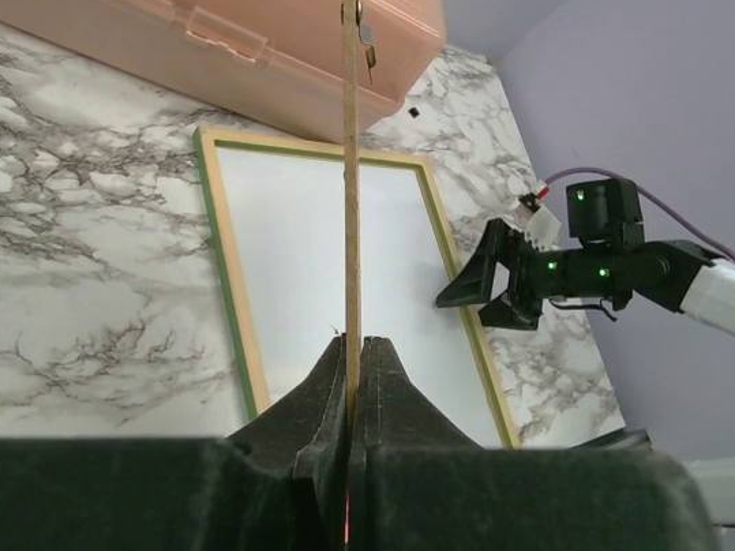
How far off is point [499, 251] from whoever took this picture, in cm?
approx. 62.1cm
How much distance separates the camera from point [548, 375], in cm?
approx. 77.7cm
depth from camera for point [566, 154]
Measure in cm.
approx. 95.5cm
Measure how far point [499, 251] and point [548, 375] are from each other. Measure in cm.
approx. 26.2cm
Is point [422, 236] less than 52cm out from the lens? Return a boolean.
false
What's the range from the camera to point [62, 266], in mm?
approx. 457mm
